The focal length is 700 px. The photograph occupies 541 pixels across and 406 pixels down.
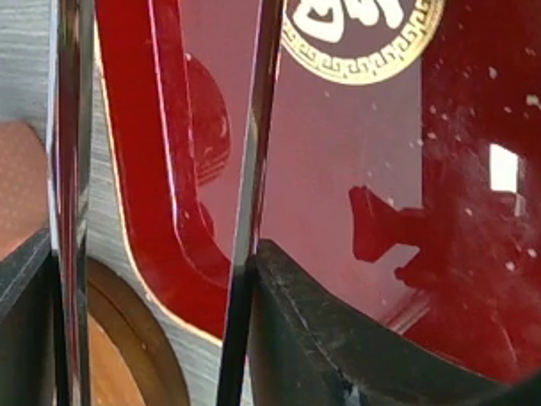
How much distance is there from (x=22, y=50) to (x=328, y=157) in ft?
0.537

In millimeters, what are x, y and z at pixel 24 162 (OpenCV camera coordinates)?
(-109, -18, 298)

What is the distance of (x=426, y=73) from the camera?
0.565ft

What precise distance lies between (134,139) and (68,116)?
128 millimetres

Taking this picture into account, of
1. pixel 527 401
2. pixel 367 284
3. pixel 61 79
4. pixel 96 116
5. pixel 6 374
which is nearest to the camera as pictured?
pixel 527 401

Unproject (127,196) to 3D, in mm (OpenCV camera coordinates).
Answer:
(-52, -2, 247)

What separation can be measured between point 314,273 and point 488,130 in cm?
7.6

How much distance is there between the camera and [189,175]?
24.6 cm

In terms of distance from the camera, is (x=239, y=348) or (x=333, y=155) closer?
(x=239, y=348)

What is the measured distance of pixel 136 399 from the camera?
0.941 ft

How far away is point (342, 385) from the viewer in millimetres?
72

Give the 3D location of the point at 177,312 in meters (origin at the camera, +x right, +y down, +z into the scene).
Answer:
(-0.033, 0.039, 0.248)

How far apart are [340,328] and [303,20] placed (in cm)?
11.5

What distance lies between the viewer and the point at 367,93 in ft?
0.607

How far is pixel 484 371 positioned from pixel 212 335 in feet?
0.285

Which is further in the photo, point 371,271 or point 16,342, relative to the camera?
point 371,271

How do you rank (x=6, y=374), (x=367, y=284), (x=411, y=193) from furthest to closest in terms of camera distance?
1. (x=367, y=284)
2. (x=411, y=193)
3. (x=6, y=374)

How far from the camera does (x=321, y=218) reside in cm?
21.2

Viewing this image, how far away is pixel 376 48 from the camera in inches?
7.02

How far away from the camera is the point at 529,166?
16.5 centimetres

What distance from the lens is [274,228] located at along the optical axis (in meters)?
0.226

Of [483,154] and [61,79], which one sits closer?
[61,79]

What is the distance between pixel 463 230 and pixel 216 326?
0.308ft
